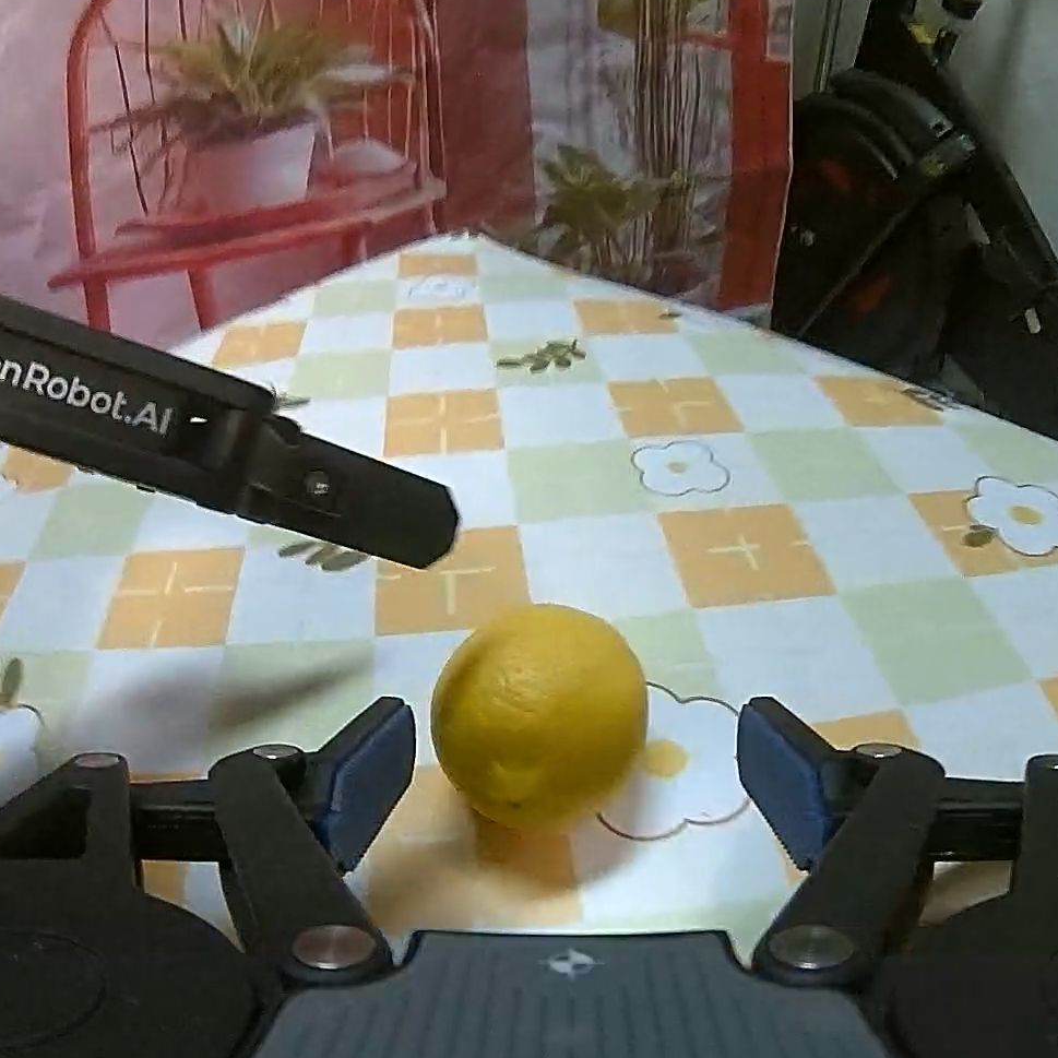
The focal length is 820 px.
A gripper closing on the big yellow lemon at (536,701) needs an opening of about 55mm.
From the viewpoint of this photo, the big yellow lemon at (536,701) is 183mm away.
